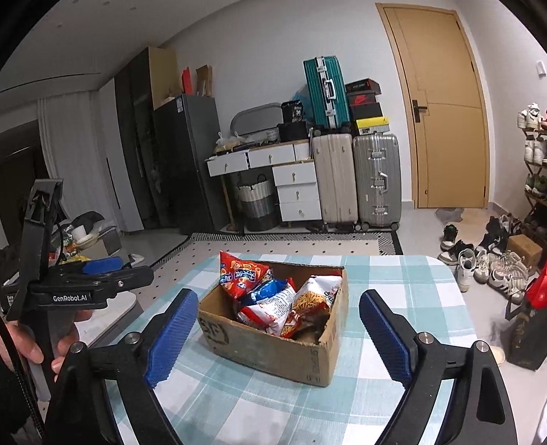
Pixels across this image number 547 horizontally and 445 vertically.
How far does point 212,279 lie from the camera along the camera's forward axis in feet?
1.808

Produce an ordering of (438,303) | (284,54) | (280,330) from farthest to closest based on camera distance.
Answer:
(284,54), (438,303), (280,330)

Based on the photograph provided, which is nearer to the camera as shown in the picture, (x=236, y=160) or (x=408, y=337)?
(x=408, y=337)

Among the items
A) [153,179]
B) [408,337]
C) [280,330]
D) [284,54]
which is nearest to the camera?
[408,337]

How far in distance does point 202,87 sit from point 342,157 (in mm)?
1683

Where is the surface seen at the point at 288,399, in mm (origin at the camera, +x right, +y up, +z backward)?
(18, -227, -221)

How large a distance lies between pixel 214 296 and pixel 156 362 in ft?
0.910

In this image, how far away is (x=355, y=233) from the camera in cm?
165.3

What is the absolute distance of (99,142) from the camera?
225.5 cm

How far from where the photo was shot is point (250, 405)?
0.714 feet

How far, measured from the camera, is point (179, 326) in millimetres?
88

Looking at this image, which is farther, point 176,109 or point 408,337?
point 176,109

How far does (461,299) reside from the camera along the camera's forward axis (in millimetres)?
291

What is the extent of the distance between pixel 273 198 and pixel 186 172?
866 millimetres

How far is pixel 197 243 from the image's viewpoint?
6.788 feet

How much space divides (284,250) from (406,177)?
133.1 centimetres

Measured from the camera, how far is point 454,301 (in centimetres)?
29.4

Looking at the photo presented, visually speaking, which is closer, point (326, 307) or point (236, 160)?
point (326, 307)

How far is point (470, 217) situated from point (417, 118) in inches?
39.98

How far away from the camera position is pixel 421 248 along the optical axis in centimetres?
123.5

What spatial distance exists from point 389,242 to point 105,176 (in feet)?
11.192

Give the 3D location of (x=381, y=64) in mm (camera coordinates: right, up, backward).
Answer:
(964, 1460, -1473)

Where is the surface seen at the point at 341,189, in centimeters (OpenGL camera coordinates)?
(52.0, 25.1, -163.7)
